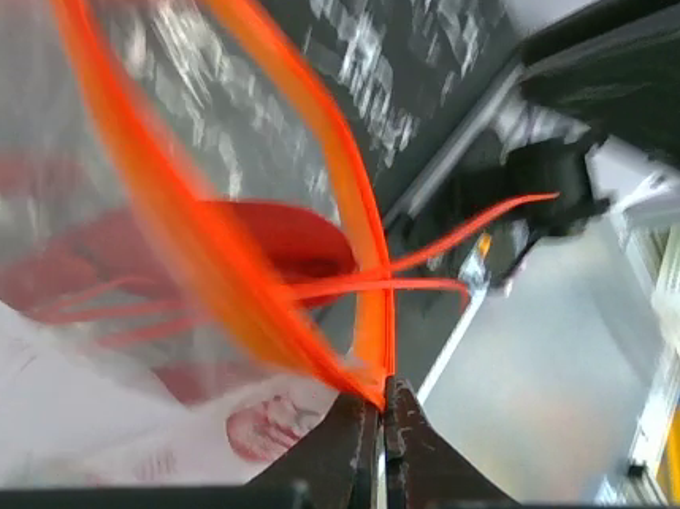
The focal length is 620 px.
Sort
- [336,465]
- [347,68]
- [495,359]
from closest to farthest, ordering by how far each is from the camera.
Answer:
[336,465], [347,68], [495,359]

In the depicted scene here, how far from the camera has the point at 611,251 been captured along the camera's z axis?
823mm

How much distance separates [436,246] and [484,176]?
0.262 feet

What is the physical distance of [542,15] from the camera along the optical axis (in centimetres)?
77.2

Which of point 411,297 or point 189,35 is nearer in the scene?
point 189,35

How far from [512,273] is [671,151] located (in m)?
0.456

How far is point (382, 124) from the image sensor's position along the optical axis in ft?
1.817

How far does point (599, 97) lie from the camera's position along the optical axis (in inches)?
7.72

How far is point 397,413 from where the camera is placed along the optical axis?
0.110m

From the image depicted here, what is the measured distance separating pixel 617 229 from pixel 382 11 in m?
0.477

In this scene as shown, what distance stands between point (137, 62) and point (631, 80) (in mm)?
317

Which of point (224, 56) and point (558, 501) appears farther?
point (558, 501)

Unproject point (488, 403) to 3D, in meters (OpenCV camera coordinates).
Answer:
(0.151, 0.151, 0.605)

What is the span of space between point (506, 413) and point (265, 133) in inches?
14.70

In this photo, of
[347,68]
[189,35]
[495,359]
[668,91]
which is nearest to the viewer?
[668,91]

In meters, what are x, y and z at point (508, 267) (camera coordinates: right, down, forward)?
(0.179, 0.014, 0.647)

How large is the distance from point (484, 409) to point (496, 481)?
7.6 cm

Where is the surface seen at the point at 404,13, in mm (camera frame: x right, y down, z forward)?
(62, -224, 592)

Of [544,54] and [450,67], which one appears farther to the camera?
[450,67]

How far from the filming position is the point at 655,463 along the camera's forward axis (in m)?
0.830

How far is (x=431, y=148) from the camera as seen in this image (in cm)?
59.8

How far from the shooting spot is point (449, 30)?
0.637 m

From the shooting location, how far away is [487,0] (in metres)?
0.688
